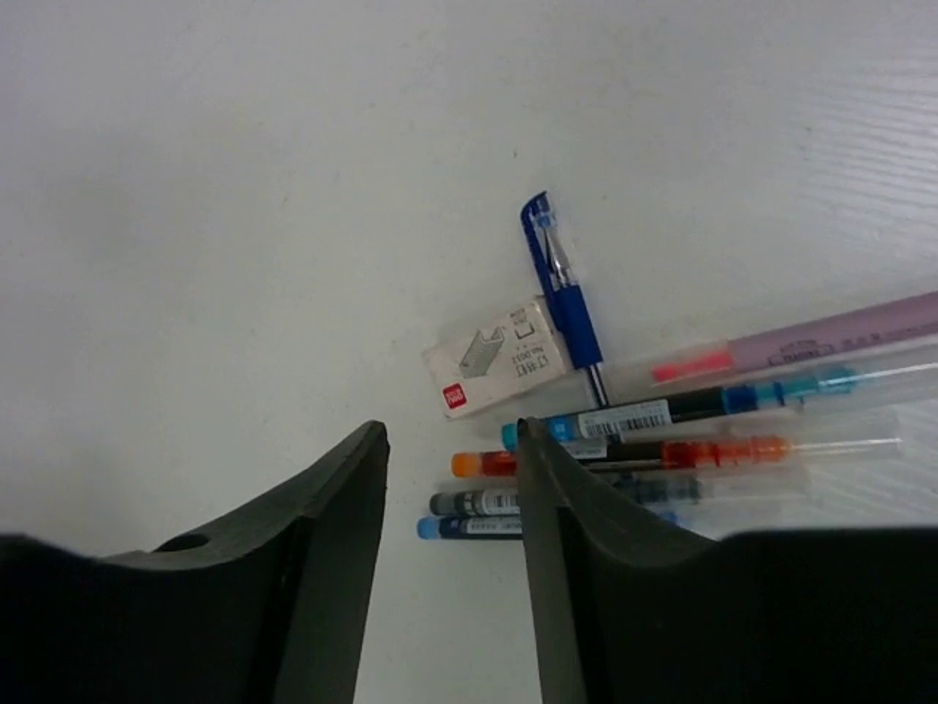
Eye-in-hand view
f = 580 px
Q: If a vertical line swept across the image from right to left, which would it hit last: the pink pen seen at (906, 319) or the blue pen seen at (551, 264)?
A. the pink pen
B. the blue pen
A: B.
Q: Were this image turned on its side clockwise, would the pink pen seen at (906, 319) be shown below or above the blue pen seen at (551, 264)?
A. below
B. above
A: A.
